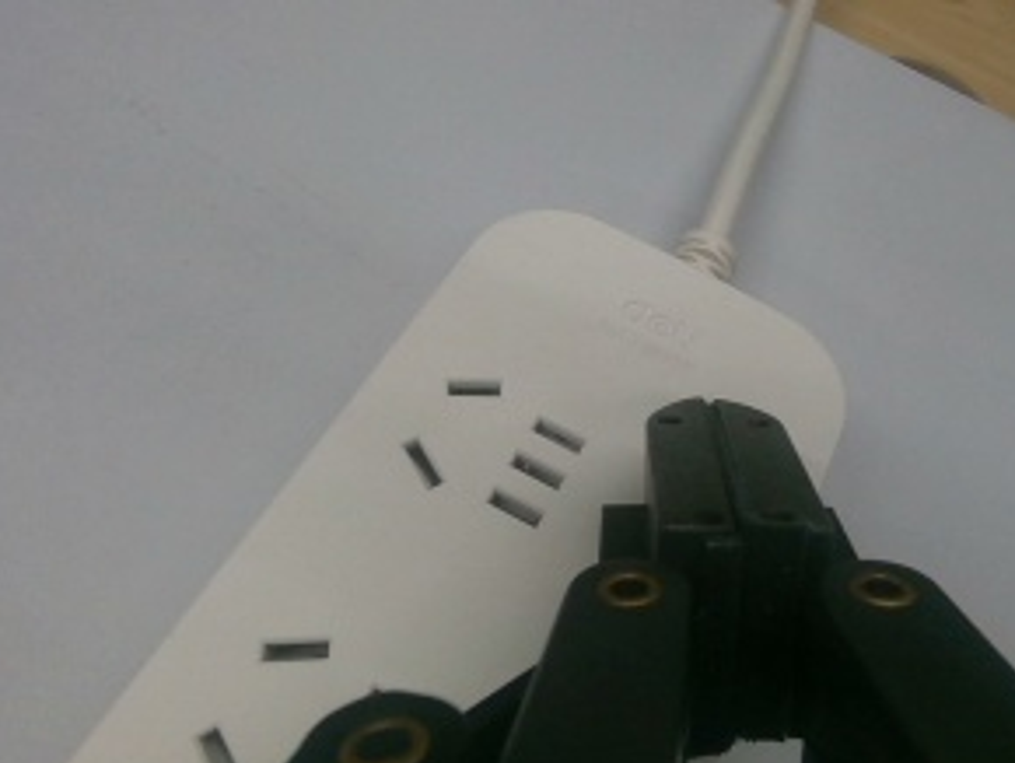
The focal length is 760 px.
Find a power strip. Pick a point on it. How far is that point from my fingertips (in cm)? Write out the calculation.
Where the fingertips would meet: at (682, 464), depth ≈ 11.2 cm
Power strip: at (390, 586), depth ≈ 10.1 cm
Forward = object depth - fingertip depth = 10.1 - 11.2 = -1.1 cm
Right of the fingertips ≈ -4.0 cm
Down from the fingertips ≈ 1.6 cm
Straight-line distance = √(forward² + right² + down²) = √((-1.1)² + (-4.0)² + 1.6²) = 4.4 cm
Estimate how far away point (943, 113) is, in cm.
22.0
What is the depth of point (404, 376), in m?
0.116
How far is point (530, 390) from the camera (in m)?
0.118
